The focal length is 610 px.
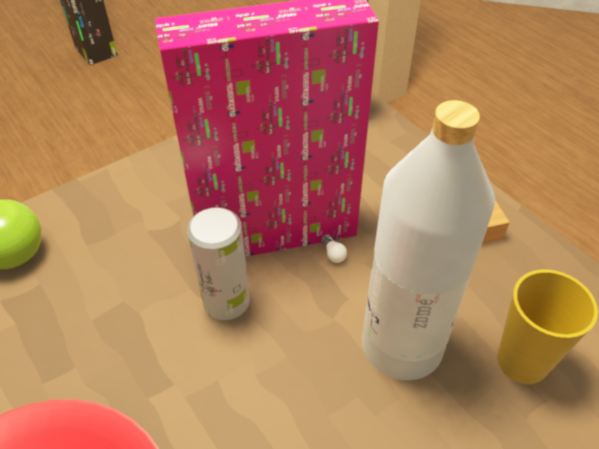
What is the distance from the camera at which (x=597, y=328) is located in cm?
67.0

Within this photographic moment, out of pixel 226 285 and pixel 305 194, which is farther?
pixel 305 194

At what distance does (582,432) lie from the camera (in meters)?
0.592

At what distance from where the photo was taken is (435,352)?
0.597m

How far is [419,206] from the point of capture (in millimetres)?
453

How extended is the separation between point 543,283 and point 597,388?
133 millimetres

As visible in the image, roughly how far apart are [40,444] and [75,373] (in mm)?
80

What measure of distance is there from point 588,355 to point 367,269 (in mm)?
255

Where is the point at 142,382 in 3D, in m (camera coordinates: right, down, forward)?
(-0.162, 0.163, 0.629)

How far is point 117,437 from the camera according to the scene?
22.62 inches

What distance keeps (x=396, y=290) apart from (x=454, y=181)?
4.96 inches

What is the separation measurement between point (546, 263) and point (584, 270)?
0.141 ft

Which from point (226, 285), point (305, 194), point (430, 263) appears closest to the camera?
point (430, 263)

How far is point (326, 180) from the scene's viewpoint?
2.203 feet

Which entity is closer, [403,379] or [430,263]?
[430,263]

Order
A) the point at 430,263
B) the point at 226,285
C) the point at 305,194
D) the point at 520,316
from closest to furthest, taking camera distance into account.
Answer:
the point at 430,263, the point at 520,316, the point at 226,285, the point at 305,194

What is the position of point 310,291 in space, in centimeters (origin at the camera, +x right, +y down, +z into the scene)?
(1.3, 7.8, 70.4)

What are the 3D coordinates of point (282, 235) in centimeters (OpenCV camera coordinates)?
(-2.0, 1.3, 72.3)

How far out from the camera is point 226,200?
65.7 cm

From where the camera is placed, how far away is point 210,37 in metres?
0.519

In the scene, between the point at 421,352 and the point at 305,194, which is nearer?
the point at 421,352

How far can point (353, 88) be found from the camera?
586 millimetres

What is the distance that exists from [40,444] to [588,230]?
1689mm
